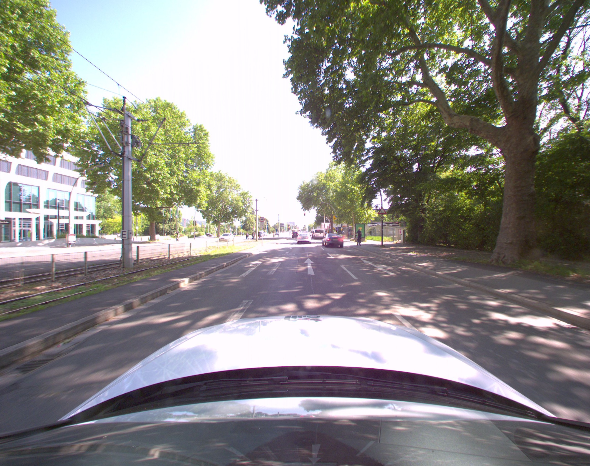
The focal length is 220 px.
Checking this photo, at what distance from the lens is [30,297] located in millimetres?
5561

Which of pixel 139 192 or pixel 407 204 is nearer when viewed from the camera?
pixel 407 204

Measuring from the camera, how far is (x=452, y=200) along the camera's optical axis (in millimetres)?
15254

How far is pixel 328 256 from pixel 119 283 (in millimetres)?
9897

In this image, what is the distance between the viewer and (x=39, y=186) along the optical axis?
147ft

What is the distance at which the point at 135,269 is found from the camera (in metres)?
9.75

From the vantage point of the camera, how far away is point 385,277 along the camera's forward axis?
7318mm

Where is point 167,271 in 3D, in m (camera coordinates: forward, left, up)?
(8.79, 5.26, -1.57)

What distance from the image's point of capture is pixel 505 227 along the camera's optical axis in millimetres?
7867

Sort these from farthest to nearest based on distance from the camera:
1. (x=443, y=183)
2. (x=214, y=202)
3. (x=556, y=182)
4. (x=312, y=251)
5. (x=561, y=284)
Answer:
(x=214, y=202)
(x=312, y=251)
(x=443, y=183)
(x=556, y=182)
(x=561, y=284)

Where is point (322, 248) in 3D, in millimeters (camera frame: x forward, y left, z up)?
(20689, -2183, -1515)

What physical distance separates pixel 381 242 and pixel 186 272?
2399cm

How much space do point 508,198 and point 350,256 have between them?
7.66m

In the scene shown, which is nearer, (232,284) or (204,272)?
(232,284)

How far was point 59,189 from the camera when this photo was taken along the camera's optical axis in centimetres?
4811

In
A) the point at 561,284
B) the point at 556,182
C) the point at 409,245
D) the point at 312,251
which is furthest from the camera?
the point at 409,245

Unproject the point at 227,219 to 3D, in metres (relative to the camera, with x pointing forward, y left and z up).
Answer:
(59.74, 19.52, 3.40)

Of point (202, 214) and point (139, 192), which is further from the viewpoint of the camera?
point (202, 214)

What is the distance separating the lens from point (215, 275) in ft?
27.1

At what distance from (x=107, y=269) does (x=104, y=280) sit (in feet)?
11.5

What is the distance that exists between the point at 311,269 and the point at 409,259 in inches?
220

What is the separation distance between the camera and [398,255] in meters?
12.6

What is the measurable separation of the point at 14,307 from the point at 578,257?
1801 centimetres
